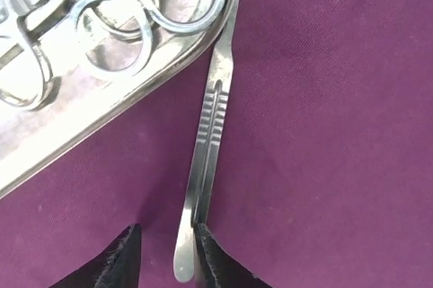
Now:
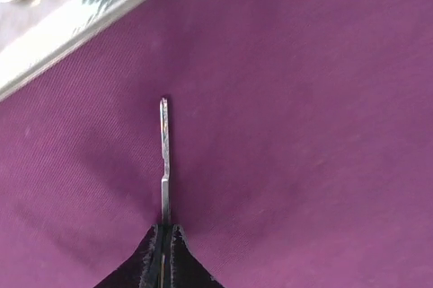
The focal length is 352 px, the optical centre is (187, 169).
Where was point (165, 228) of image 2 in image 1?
on the gripper
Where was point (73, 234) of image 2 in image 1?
out of view
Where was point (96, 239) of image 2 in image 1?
out of view
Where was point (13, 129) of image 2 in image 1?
[28, 207]
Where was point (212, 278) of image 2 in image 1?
on the gripper
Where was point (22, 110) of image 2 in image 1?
[35, 192]
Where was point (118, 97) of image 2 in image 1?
[114, 176]
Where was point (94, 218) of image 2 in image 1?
hidden
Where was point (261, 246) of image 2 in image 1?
out of view
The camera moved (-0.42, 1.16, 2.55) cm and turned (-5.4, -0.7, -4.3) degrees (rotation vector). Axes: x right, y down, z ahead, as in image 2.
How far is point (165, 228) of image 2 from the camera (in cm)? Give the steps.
Same point in image 1: it moves with the camera, so can't triangulate
Estimated depth ≈ 14.3 cm
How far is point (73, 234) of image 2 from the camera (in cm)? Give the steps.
Same point in image 1: out of view, so can't triangulate
Estimated depth ≈ 15.6 cm
